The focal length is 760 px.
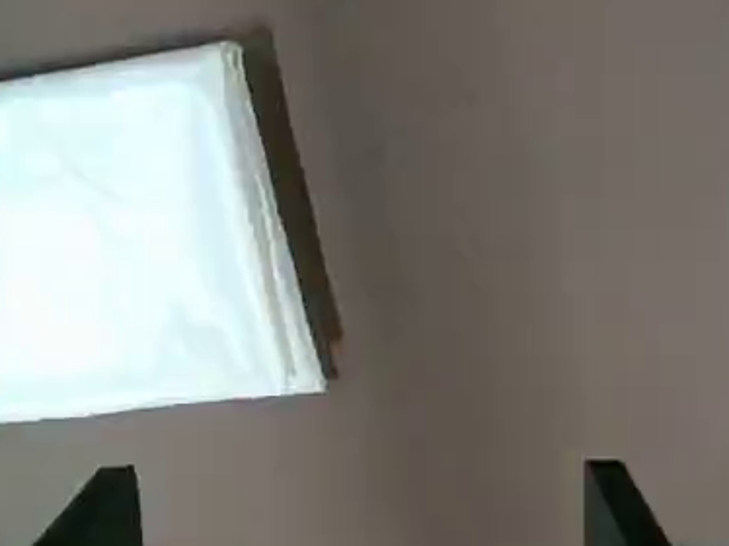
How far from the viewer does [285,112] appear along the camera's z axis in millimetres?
459

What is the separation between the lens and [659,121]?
41.2 cm

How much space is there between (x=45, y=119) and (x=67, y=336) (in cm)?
15.6

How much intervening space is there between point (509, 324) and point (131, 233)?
0.252m

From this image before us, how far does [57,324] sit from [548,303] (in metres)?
0.339

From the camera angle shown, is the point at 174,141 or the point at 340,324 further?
the point at 340,324

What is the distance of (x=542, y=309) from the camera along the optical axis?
0.471 meters

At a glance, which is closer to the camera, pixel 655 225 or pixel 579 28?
pixel 579 28

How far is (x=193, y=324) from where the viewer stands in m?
0.516

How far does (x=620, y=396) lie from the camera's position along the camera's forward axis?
48.3cm

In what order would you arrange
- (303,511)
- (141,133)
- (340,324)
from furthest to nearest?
(303,511)
(340,324)
(141,133)

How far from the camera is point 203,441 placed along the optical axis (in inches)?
22.32

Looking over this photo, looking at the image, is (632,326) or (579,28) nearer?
(579,28)

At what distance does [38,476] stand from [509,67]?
0.472m

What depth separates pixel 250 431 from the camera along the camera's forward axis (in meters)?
0.555

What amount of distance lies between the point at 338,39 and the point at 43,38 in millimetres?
190

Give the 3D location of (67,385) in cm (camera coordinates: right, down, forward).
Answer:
(-21.3, 7.9, 56.5)

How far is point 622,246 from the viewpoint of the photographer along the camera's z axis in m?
0.445

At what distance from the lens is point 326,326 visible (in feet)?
1.675

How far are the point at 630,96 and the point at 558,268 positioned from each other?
0.112m

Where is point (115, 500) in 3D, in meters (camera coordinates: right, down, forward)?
(-0.043, 0.039, 0.137)

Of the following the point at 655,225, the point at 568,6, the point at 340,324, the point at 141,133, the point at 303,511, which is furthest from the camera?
the point at 303,511

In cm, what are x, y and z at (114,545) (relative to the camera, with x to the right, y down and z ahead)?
(-4.3, 4.6, 13.7)
